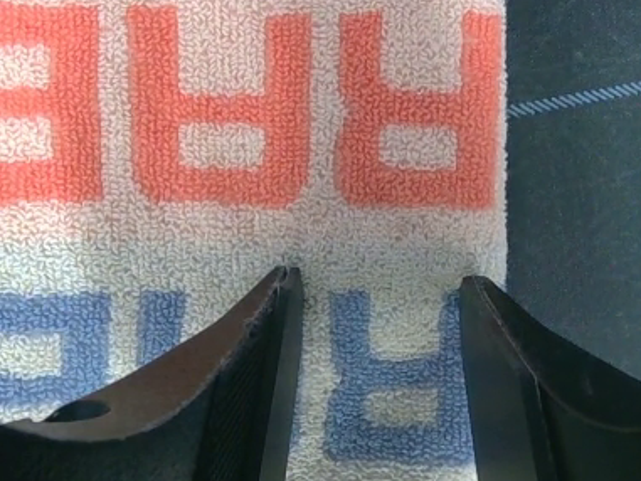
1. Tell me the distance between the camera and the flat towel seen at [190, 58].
13.8 centimetres from the camera.
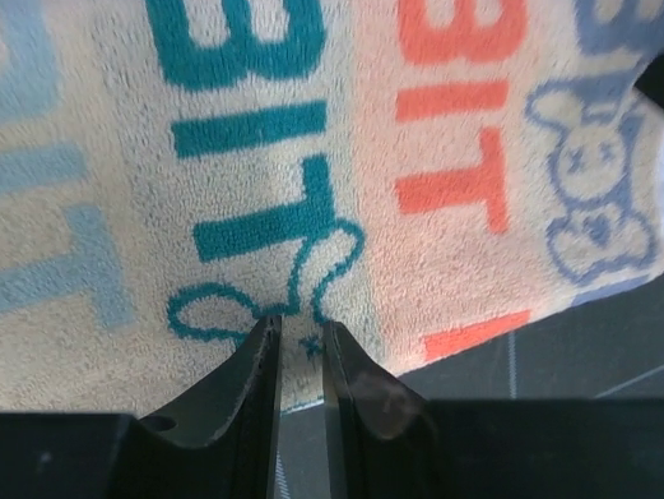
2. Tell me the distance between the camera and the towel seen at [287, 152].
13.4 centimetres from the camera.
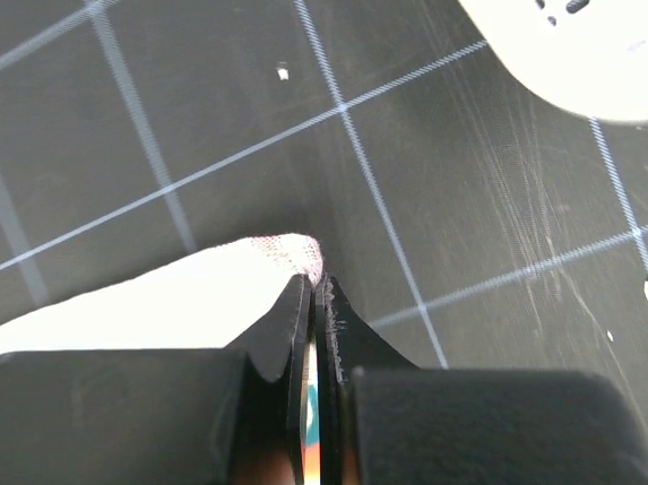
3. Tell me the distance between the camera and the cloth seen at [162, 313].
23.5 centimetres from the camera.
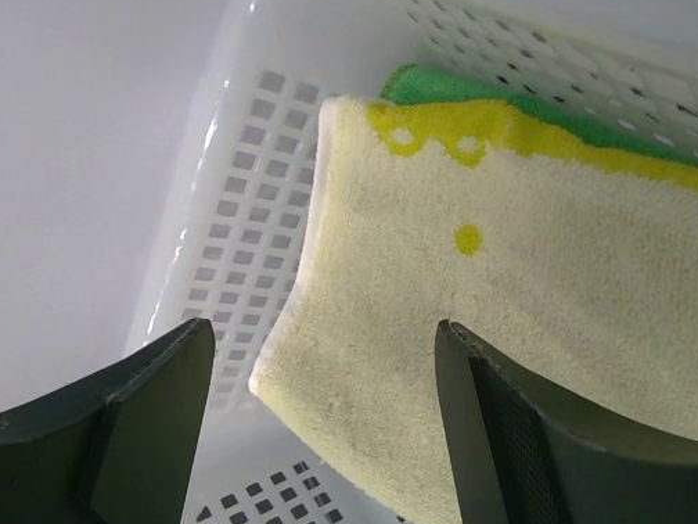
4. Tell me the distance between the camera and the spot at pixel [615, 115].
14.4 centimetres from the camera.
